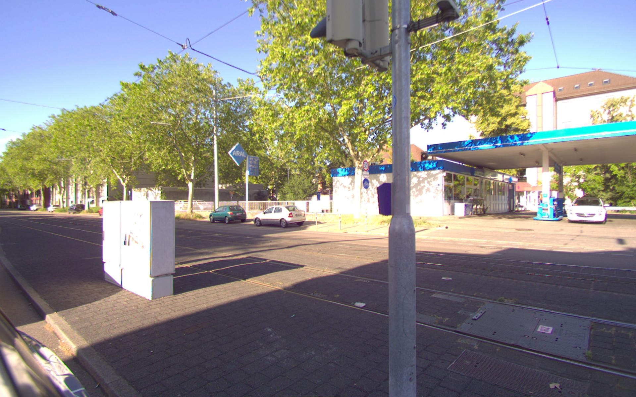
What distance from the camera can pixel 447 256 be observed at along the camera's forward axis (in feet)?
27.1

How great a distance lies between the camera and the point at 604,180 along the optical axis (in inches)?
1439

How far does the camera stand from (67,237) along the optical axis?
1417 cm

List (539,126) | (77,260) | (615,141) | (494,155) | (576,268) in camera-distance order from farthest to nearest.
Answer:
(539,126), (494,155), (615,141), (77,260), (576,268)

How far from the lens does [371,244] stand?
10774mm

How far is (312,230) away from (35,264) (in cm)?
1388

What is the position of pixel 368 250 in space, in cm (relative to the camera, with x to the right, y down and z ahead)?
(159, 148, 951)

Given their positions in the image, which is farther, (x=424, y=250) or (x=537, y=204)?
(x=537, y=204)

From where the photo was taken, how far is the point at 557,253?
9.01 meters

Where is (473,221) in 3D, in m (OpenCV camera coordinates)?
(9.57, 1.40, 19.71)

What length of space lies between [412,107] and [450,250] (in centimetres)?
835

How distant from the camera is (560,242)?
40.5ft

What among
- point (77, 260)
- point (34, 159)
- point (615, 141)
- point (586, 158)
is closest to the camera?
point (77, 260)

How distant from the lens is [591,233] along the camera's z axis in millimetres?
14299

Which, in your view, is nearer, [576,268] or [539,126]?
[576,268]

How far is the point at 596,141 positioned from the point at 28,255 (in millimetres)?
26325

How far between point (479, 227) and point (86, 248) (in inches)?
693

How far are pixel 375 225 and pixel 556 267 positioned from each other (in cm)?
1323

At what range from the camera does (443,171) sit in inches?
900

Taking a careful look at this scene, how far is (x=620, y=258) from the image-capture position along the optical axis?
8.09 meters

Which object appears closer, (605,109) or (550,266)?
(550,266)

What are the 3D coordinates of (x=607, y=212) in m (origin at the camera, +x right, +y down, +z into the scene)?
(16.24, 0.84, 18.24)

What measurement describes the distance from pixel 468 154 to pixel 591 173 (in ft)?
89.7
